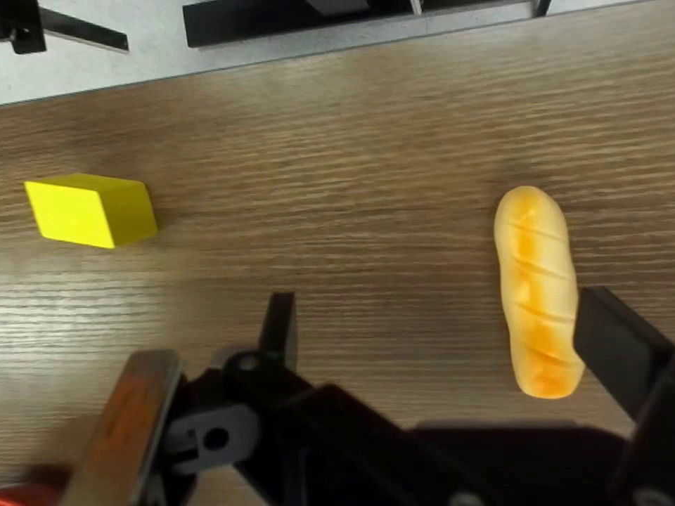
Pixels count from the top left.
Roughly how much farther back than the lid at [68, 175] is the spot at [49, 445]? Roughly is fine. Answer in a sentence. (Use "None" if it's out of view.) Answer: None
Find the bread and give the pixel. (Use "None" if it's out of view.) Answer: [536, 292]
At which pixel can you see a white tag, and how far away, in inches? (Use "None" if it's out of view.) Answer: None
